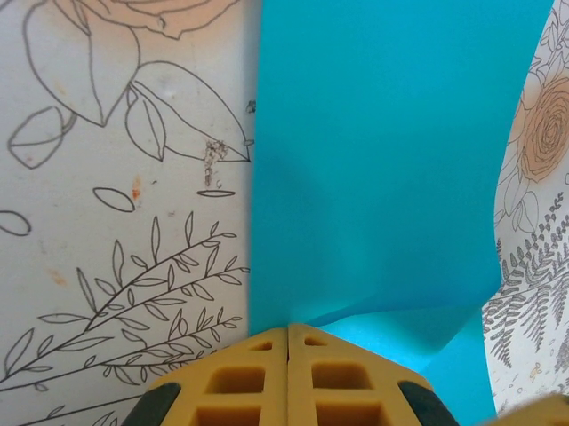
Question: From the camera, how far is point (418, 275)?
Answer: 4.5 inches.

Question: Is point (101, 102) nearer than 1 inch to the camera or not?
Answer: No.

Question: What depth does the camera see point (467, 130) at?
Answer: 4.1 inches.

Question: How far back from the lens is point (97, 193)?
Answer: 2.4 inches.

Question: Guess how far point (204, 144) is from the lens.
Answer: 2.7 inches.

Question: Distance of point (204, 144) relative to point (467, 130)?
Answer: 3.2 inches.

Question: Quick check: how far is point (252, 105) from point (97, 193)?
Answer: 1.3 inches.

